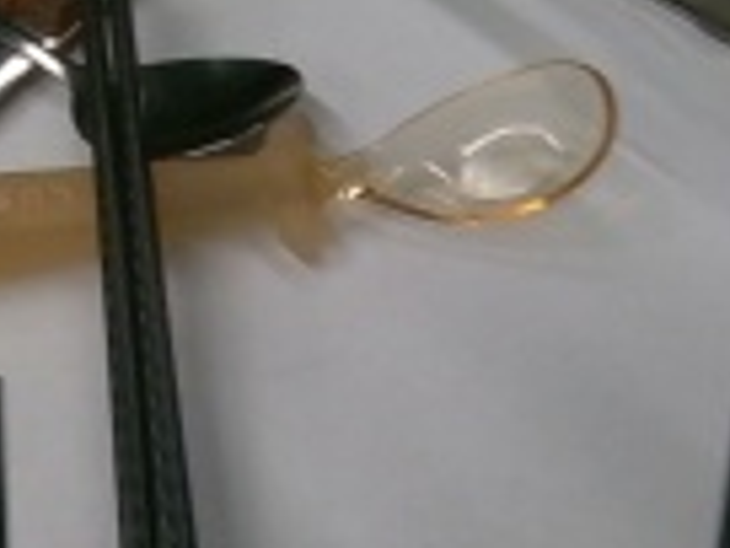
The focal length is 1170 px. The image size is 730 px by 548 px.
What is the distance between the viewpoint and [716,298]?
0.192m

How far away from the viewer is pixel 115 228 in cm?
19.2

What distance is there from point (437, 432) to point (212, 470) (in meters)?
0.035

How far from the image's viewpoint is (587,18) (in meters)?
0.235

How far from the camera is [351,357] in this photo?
7.52 inches

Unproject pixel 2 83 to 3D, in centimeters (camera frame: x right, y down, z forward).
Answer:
(-7.3, -3.8, 23.3)

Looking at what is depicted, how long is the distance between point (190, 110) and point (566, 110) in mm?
67

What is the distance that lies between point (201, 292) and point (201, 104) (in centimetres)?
3.5

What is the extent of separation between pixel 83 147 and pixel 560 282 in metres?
0.095

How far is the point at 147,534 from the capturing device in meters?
0.163

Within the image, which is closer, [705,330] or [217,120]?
[705,330]

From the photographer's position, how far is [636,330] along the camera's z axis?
0.189 m

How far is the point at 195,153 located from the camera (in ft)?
0.673

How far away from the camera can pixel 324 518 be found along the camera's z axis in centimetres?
17.3

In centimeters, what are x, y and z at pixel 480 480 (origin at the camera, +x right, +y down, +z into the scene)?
(1.7, 3.1, 17.5)

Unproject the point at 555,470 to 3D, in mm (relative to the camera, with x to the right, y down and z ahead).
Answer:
(28, 29, 175)

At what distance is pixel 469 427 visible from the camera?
0.594 ft

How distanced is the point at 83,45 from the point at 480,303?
93 millimetres
